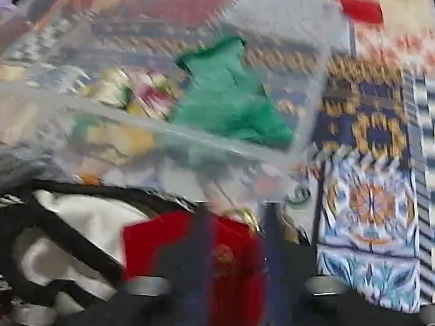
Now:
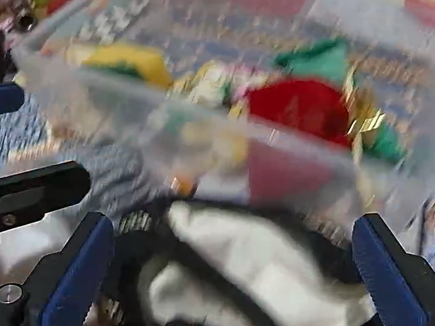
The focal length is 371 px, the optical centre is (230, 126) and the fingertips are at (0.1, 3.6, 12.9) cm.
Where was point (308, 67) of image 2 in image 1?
[203, 65]
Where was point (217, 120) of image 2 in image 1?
[115, 118]
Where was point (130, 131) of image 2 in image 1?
[48, 136]
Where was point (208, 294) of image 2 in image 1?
[75, 263]
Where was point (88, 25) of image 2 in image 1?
[21, 44]
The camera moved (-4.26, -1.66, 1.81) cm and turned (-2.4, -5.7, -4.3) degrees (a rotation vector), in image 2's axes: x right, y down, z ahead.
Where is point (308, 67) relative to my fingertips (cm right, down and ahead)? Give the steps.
In image 1: (203, 65)
Lens distortion: small
Corrected for the turn = (203, 65) rotated by (2.4, 5.7, 4.3) degrees = (245, 49)
Shift in x = 245 - 308 = -63 px
Pixels from centre = 245 - 230 = 15 px
Depth = (focal length * move right - pixels from centre * move ahead) / shift = (371 * (-4.26) - 15 * 1.81) / (-63) = (-1580.46 - 27.15) / (-63) = -1607.61 / (-63) = 25.5 cm
Right of the camera ~ 5.5 cm
Down from the camera ~ -4.2 cm
From the fingertips = (right, down, depth) - fingertips = (5.5, -4.2, 25.5) - (0.1, 3.6, 12.9) = (5.4, -7.8, 12.6) cm
Between the fingers? no
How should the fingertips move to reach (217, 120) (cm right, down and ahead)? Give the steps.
In image 1: (115, 118)
Lens distortion: too large to triangulate
Estimated depth ~ 16.1 cm
Right of the camera = (x - centre x) * depth / focal length = (217 - 230) * 16.1 / 371 = -0.6 cm
Down from the camera = (y - centre y) * depth / focal length = (120 - 126) * 16.1 / 371 = -0.3 cm
From the fingertips = (right, down, depth) - fingertips = (-0.6, -0.3, 16.1) - (0.1, 3.6, 12.9) = (-0.7, -3.9, 3.2) cm
Between the fingers? no
